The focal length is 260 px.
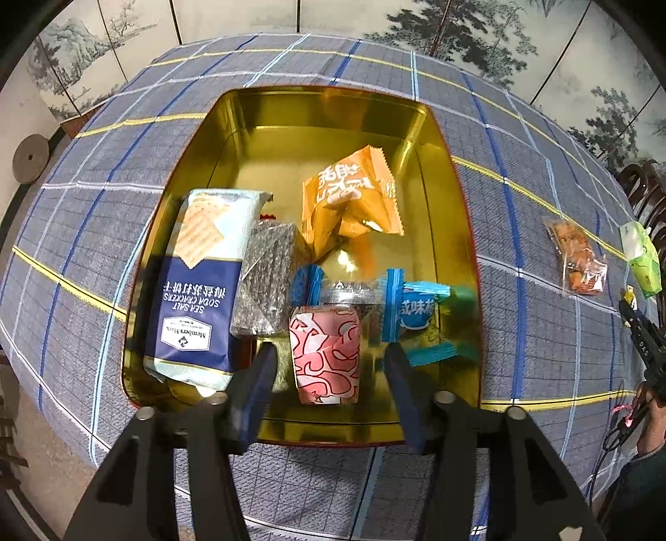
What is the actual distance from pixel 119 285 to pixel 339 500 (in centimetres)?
22.0

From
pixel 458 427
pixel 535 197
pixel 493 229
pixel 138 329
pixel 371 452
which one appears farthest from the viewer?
pixel 535 197

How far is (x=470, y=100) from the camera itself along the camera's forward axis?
0.274 m

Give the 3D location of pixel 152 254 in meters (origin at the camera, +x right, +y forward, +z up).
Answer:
(-0.099, 0.117, 0.016)

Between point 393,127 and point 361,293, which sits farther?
point 393,127

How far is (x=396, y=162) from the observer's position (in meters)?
0.205

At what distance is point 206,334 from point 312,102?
19.6 cm

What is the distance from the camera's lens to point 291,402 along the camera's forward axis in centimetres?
13.8

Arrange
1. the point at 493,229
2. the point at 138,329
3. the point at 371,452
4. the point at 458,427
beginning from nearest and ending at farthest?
the point at 458,427 < the point at 138,329 < the point at 371,452 < the point at 493,229

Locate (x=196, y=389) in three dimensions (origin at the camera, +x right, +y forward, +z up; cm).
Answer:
(-8.4, 13.4, -6.7)

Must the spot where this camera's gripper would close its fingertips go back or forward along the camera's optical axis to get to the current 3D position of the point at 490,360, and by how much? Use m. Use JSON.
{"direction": "forward", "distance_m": 0.023}

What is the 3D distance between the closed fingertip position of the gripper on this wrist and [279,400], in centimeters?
4.7

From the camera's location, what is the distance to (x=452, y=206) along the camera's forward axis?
14.6 cm

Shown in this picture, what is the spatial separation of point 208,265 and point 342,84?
27.8cm

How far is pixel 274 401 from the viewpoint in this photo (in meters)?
0.137

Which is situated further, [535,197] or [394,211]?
[535,197]

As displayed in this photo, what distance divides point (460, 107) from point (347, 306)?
0.326m

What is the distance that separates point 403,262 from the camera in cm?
17.3

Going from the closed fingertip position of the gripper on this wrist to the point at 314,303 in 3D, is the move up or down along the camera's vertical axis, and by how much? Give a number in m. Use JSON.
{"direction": "up", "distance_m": 0.023}

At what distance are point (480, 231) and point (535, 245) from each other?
74 mm

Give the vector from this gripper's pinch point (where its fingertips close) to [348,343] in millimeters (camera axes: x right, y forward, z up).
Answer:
(8, -19, 7)

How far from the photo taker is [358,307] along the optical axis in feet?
0.451

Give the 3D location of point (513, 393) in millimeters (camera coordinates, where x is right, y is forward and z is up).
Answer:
(138, 145, -84)

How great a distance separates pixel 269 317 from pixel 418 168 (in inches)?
7.09

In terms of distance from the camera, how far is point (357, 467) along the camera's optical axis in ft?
0.414

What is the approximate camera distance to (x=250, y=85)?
0.239m

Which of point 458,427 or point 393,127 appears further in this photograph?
point 393,127
